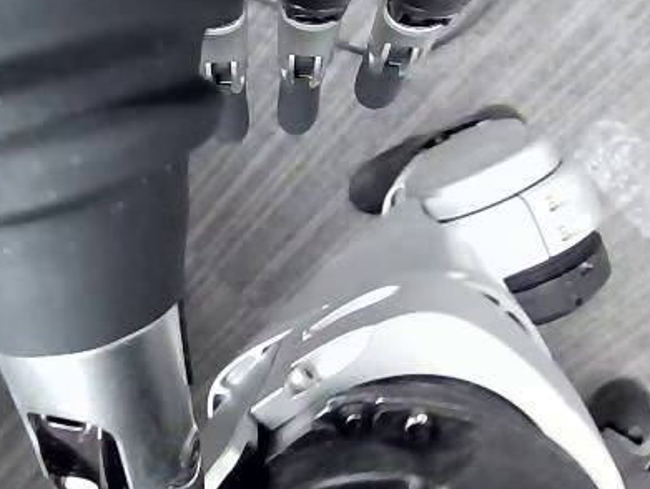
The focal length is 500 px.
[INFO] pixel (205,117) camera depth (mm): 53
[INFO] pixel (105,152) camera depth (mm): 44
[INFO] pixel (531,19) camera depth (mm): 574
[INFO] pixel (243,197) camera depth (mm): 652
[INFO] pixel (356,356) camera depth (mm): 155
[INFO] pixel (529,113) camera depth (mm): 589
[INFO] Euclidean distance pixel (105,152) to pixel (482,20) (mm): 609
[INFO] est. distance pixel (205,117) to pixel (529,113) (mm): 593
